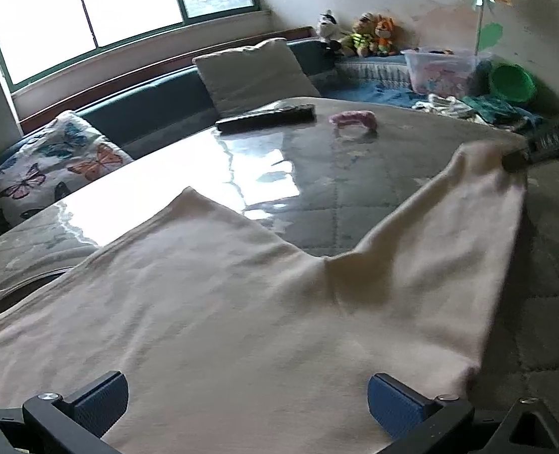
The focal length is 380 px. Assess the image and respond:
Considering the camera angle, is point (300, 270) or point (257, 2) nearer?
point (300, 270)

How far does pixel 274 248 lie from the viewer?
267mm

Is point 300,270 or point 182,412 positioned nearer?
point 182,412

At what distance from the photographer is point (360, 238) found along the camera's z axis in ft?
0.900

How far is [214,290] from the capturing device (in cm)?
24.3

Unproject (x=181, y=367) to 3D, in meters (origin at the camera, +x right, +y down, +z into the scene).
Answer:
(-0.054, 0.076, 0.190)

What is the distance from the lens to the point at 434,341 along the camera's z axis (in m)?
0.172

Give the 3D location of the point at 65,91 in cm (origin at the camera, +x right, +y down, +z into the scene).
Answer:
(-139.6, -97.3, 210.3)

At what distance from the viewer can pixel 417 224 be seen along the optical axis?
0.256 metres

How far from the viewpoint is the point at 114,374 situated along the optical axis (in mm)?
117

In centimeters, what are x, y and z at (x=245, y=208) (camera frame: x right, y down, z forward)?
(-3.2, -1.7, 35.2)

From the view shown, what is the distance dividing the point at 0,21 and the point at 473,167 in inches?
113.89

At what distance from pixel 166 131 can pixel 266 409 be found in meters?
1.905

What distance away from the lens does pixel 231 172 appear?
44.2 centimetres

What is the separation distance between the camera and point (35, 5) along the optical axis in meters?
1.868

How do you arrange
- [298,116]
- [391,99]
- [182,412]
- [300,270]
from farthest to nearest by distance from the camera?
[391,99] → [298,116] → [300,270] → [182,412]

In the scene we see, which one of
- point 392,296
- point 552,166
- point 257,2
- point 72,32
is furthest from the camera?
point 257,2

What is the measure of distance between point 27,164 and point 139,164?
3.767 ft

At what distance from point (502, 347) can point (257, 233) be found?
0.192 metres

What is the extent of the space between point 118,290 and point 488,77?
6.246 feet

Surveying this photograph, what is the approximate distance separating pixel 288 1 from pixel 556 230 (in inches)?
116.04

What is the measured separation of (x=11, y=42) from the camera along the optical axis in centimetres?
186.4

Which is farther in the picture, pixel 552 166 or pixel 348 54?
pixel 348 54
